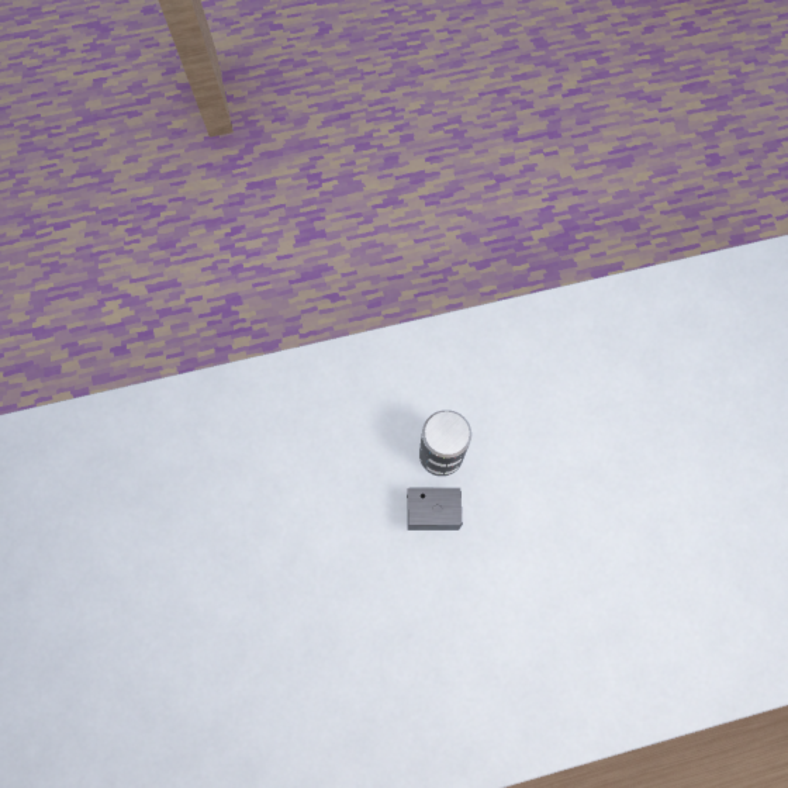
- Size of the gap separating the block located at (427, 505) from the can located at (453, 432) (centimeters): 2.6
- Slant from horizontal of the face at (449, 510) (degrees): 1
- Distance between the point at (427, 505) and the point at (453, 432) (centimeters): 11.5
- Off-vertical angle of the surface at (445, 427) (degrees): 90
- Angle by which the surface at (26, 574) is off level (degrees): 0
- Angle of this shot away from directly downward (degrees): 19
